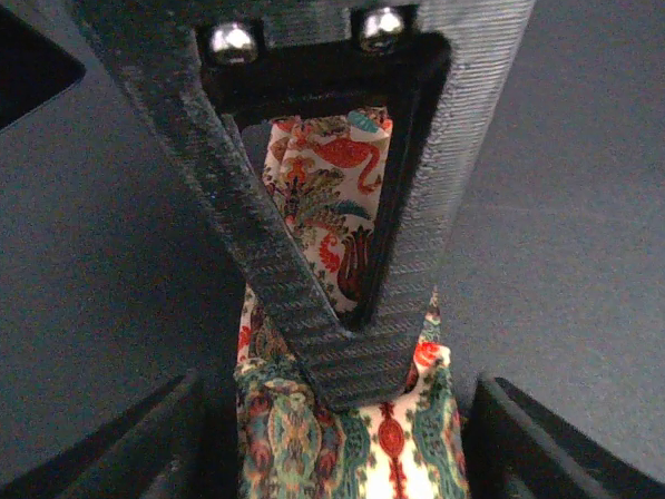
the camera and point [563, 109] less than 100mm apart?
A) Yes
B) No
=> B
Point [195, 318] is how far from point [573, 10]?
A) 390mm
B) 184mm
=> B
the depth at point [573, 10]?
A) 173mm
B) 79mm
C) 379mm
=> A
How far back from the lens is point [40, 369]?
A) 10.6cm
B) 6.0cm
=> A
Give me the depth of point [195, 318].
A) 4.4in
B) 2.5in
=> A
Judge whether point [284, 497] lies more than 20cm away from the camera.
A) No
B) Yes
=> A
